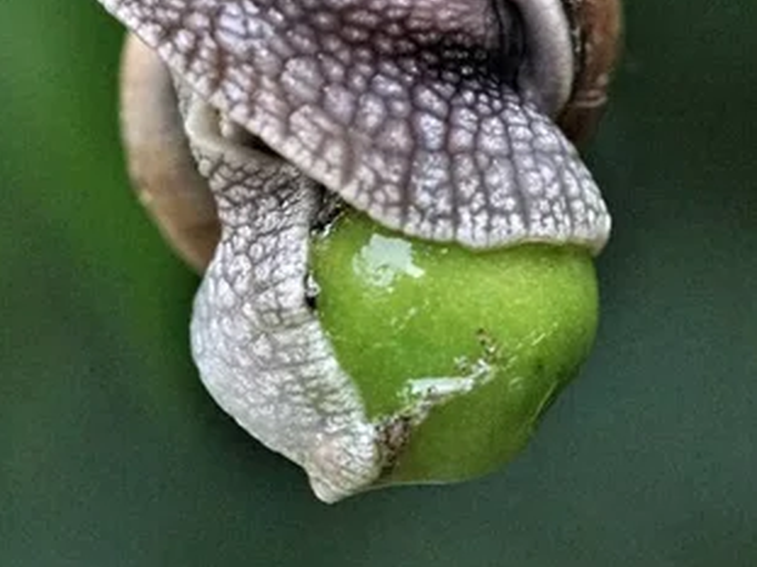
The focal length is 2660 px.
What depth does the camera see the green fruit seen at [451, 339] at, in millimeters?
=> 148
